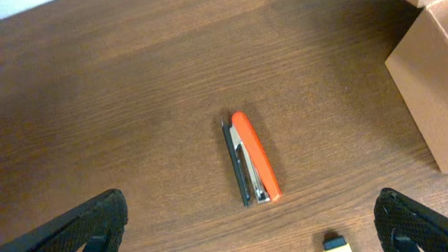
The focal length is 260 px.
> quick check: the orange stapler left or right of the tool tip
left
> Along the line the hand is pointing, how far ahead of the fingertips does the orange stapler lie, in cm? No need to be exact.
17 centimeters
